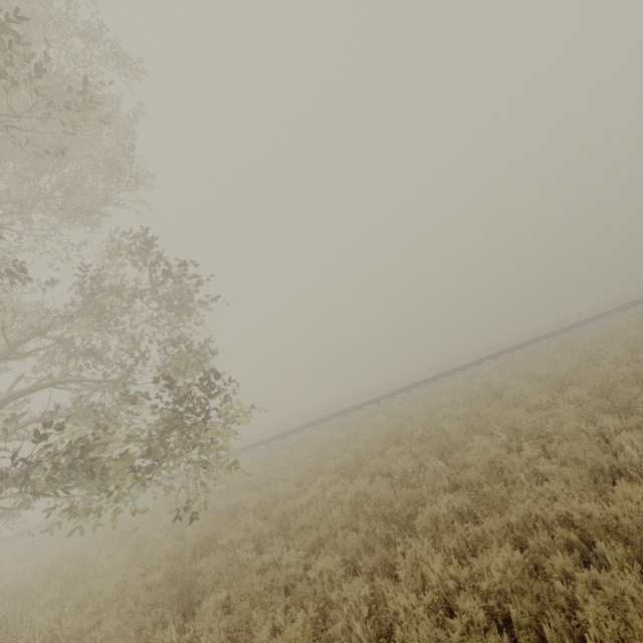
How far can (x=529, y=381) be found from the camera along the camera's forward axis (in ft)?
43.0

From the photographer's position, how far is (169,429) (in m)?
7.60

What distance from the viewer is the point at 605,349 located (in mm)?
14273

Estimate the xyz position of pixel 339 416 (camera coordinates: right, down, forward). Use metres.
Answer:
(1.16, 6.26, 21.20)

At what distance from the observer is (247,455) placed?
784 inches

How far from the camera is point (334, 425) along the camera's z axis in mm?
19000

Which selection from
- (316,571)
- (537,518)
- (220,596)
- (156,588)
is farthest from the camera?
(156,588)

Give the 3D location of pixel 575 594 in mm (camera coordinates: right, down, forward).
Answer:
(2469, 2655, 3129)

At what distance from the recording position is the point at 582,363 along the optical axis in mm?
12359

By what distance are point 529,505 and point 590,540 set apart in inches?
25.9

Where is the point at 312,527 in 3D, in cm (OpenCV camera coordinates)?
(-17, 423, 659)

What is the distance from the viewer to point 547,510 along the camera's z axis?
4.27 meters

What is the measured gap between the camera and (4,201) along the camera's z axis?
932 centimetres

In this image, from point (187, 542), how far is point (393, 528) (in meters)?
5.46

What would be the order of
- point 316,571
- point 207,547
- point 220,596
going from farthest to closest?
1. point 207,547
2. point 220,596
3. point 316,571

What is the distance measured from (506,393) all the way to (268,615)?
9.58m

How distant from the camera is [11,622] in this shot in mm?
6691

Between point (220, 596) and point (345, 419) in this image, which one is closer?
point (220, 596)

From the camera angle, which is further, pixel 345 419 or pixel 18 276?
pixel 345 419

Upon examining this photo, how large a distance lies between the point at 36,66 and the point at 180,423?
7082 millimetres

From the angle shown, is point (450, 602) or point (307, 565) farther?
point (307, 565)

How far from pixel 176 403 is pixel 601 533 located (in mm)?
7761
